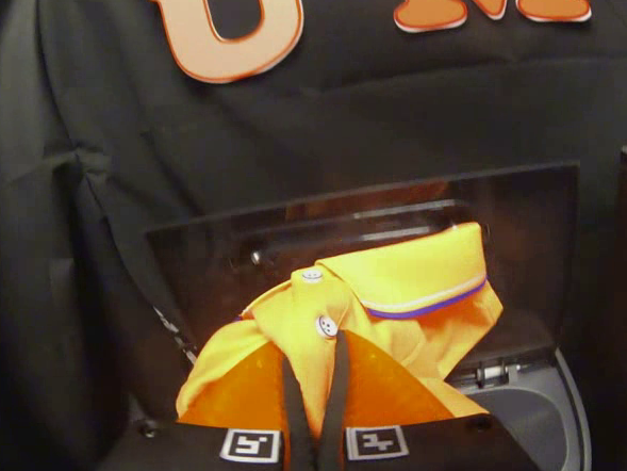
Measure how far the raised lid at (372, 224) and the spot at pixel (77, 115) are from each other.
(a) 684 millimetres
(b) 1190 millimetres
a
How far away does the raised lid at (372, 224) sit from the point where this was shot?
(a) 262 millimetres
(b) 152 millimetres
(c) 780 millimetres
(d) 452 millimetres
a
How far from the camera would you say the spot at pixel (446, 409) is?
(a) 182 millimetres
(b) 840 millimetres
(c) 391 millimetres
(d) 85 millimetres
d
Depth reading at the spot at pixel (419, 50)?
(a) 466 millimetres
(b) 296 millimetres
a
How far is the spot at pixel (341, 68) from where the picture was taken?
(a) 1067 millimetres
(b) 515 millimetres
b
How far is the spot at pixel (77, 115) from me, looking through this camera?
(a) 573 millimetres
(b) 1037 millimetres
a
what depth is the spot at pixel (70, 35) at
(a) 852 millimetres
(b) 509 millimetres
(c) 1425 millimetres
b
